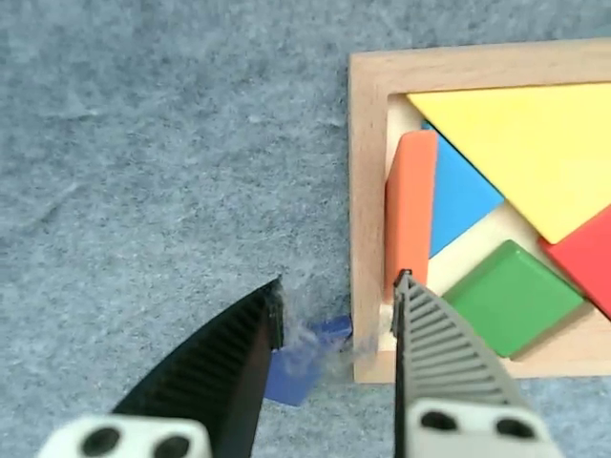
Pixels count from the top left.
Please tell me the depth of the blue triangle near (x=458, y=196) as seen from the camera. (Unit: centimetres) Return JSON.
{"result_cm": 12.9}
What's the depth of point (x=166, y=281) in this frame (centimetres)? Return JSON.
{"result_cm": 15.5}
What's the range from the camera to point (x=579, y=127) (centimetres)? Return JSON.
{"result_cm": 11.7}
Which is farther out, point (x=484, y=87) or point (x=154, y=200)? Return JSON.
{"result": "point (x=154, y=200)"}
